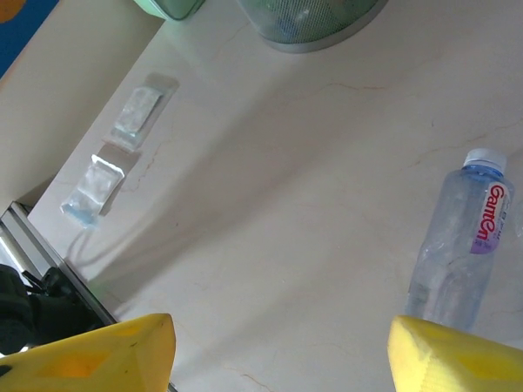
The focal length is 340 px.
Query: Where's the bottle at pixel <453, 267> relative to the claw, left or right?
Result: Right.
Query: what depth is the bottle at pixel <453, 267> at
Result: 266 mm.
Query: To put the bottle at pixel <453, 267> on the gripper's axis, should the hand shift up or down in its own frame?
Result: Down.
